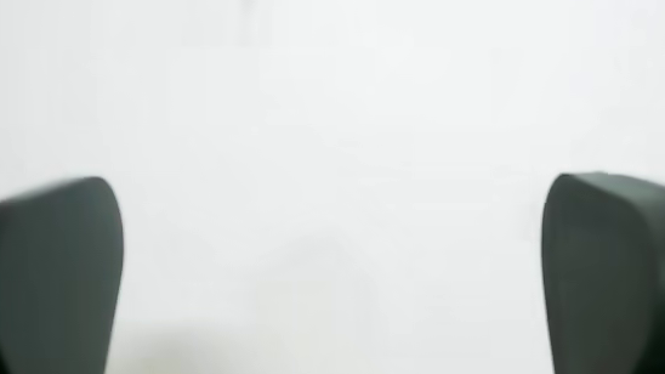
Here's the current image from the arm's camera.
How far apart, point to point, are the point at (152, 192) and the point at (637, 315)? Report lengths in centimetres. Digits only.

17.4

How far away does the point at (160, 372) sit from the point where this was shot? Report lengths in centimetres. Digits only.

19.3

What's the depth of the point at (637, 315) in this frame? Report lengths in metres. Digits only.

0.072

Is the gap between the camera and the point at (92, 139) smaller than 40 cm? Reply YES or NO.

YES

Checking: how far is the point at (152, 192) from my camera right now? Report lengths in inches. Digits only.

8.6

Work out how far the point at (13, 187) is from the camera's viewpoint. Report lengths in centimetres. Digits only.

22.0

